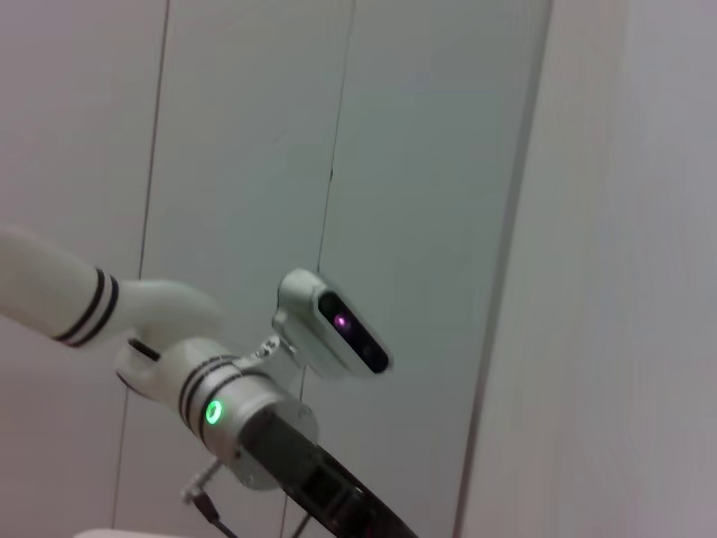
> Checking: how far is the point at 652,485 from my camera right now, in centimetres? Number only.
67.2
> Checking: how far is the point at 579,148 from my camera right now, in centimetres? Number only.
94.4
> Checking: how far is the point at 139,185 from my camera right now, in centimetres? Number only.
128.7
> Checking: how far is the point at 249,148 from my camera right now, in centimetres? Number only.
126.7
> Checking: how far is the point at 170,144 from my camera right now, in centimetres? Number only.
127.2
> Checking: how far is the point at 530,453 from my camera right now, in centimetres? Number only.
97.9
